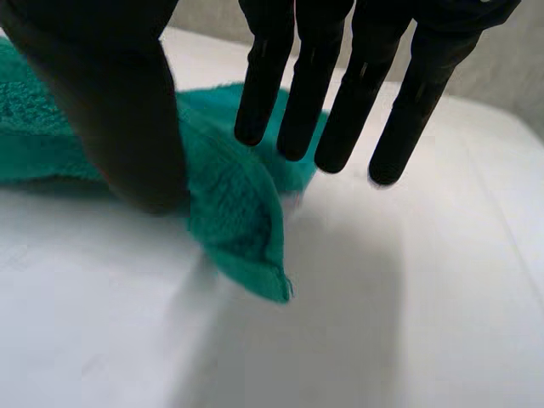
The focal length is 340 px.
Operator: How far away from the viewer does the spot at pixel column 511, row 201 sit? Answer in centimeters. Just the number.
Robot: 29.0
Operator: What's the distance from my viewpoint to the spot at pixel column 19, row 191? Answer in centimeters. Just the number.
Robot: 19.6
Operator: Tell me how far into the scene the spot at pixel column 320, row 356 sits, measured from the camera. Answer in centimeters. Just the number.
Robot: 14.5
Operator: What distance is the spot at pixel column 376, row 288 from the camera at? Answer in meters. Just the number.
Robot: 0.182
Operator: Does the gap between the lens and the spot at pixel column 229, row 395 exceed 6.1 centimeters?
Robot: yep
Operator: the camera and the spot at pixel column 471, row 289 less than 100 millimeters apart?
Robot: nope
